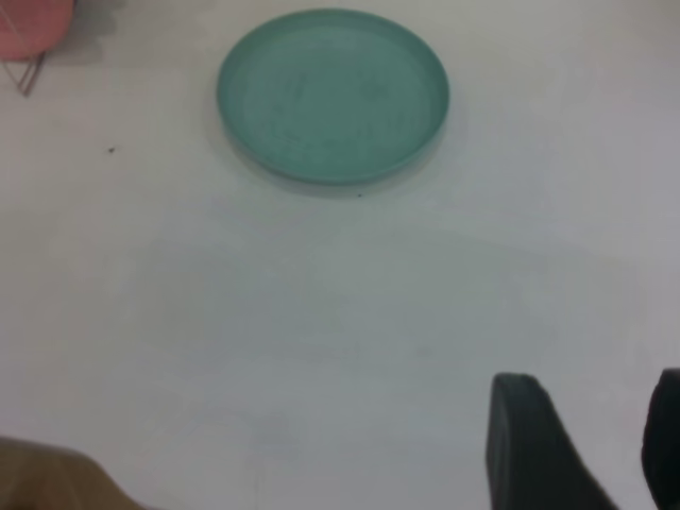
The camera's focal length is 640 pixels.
For this image, determine the depth of the spot at pixel [234, 335]. Tell me briefly.
Maybe 46.6 cm.
Work out how much farther the spot at pixel [528, 210] lies from the camera than the spot at pixel [190, 393] does. Answer in a sentence.
It's 8.5 cm farther away.
Report the depth value at the spot at pixel [304, 278]. Tell me briefly.
About 49.1 cm.
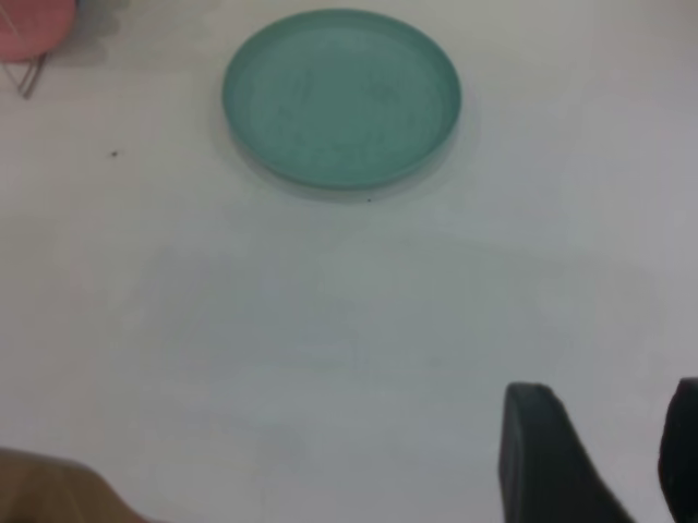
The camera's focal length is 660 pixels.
For this image, determine the depth of the spot at pixel [501, 326]. Tell me briefly.
Maybe 47.6 cm.
Work out how much farther the spot at pixel [333, 53] lies from the camera than the spot at pixel [648, 414] does. Answer in a sentence.
It's 16.5 cm farther away.
Report the depth value at the spot at pixel [618, 450]. Tell me briefly.
About 43.1 cm.
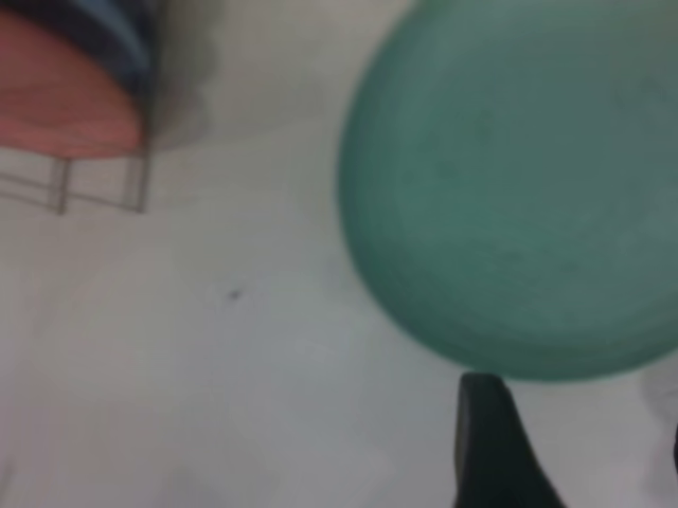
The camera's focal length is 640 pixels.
For this image, determine the depth of the spot at pixel [196, 485]. Tell me briefly.
Maybe 36.6 cm.
Work out how much farther the spot at pixel [299, 313] lies from the camera than the spot at pixel [470, 479] does. Answer in a sentence.
It's 26.1 cm farther away.
Report the depth value at the spot at pixel [459, 295]. Tell me briefly.
About 29.8 cm.
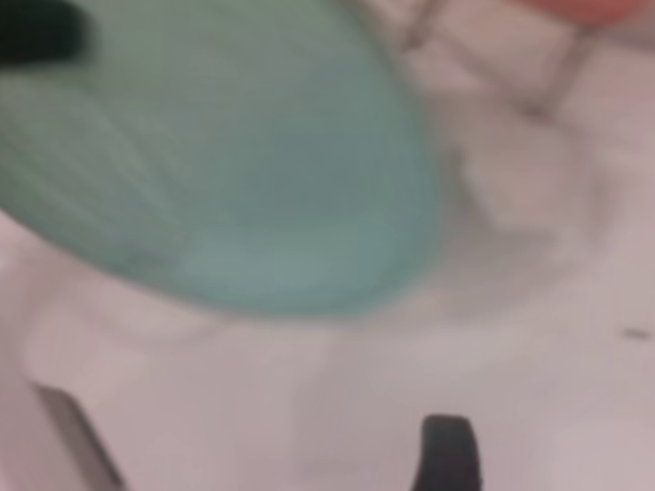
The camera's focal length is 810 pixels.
For this image, determine the depth of the spot at pixel [57, 374]. Tell me briefly.
Maybe 51.0 cm.
Work out how much farther the spot at pixel [0, 264] lies from the camera than the spot at pixel [251, 457] does. Answer in a sentence.
It's 16.0 cm farther away.
Report the depth value at the spot at pixel [457, 350]. Tell me briefly.
About 34.6 cm.
